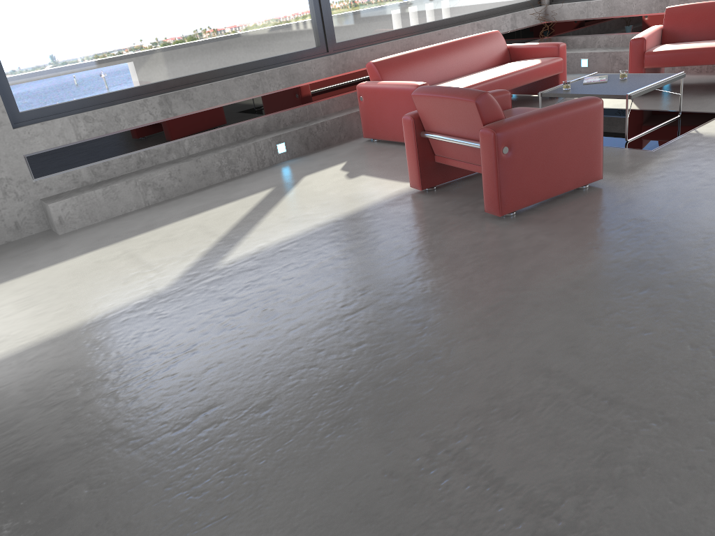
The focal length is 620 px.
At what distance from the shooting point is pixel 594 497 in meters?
2.05

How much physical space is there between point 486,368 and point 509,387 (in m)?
0.18

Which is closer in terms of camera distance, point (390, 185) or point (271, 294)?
point (271, 294)

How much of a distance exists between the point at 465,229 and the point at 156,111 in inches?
146

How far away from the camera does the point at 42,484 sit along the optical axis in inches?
99.8

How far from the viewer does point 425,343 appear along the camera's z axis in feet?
10.1

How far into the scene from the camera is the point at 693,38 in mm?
7367

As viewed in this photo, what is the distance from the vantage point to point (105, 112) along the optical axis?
6033 millimetres

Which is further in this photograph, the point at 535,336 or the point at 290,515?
the point at 535,336

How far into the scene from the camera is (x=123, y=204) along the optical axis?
6031 millimetres

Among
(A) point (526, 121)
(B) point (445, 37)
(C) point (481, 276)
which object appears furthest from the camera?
(B) point (445, 37)

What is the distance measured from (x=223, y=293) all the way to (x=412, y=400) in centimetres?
176

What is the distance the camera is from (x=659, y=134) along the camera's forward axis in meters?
5.77

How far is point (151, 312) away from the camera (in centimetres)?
389

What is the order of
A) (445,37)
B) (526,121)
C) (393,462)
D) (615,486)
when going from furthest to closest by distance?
(445,37)
(526,121)
(393,462)
(615,486)

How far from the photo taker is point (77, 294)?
4.35 m

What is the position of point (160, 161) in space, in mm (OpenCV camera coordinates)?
(-2065, -1115, 6483)

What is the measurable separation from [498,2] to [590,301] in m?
7.43

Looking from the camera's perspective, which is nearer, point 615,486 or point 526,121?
point 615,486

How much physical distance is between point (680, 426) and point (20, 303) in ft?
13.5

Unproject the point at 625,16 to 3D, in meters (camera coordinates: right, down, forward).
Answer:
(3.84, -3.60, 8.85)

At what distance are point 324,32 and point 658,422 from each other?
637 cm

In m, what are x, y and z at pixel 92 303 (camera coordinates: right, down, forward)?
(-1.78, 0.24, 4.16)
